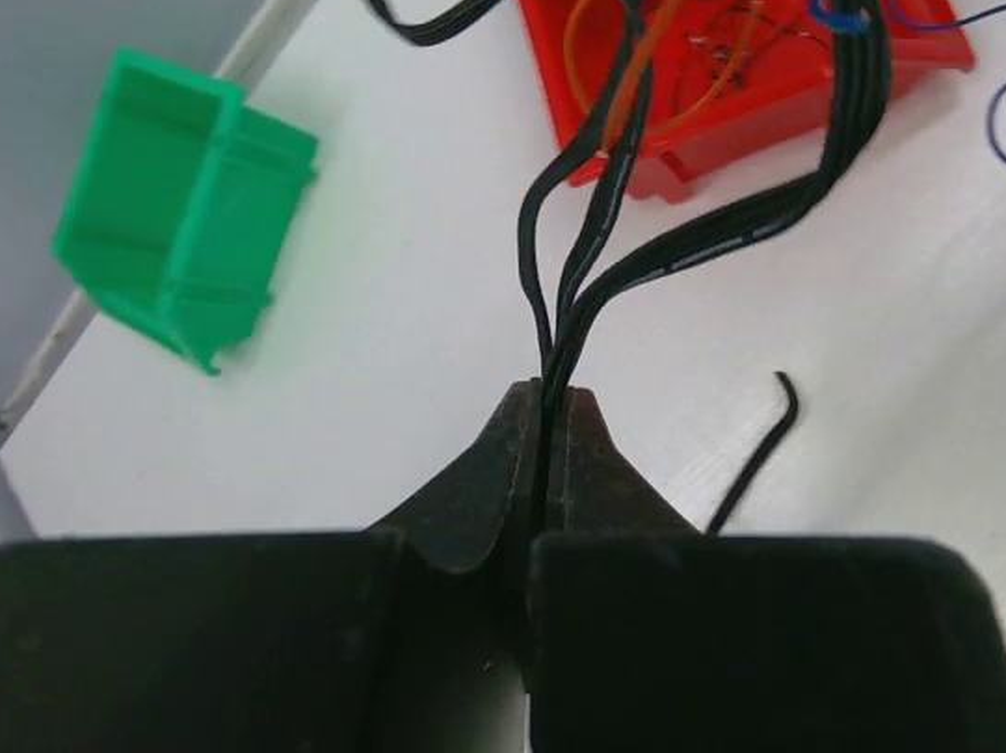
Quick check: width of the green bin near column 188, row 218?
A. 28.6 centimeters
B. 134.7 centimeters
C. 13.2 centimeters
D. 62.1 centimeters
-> C
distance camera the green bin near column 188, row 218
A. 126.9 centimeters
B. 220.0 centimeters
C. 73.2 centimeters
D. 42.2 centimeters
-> D
